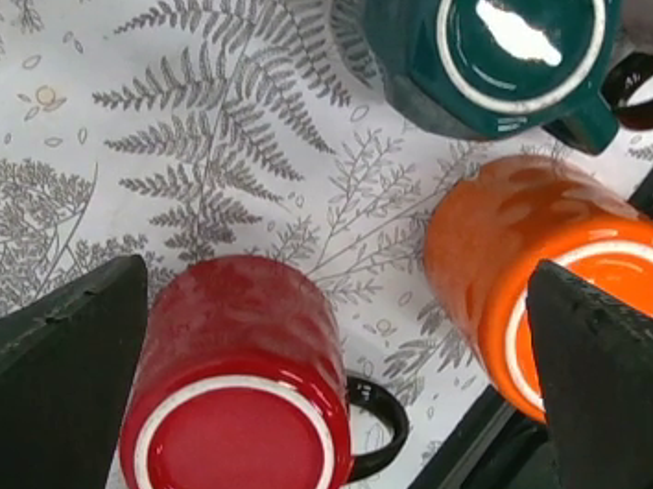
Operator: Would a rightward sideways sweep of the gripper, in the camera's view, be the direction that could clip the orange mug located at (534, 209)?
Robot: Yes.
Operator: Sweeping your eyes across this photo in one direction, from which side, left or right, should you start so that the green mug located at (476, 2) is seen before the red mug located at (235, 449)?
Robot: Right.
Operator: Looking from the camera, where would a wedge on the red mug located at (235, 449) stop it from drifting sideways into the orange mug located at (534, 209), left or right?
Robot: Right.
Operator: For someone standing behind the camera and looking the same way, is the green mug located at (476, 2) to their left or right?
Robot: Right.
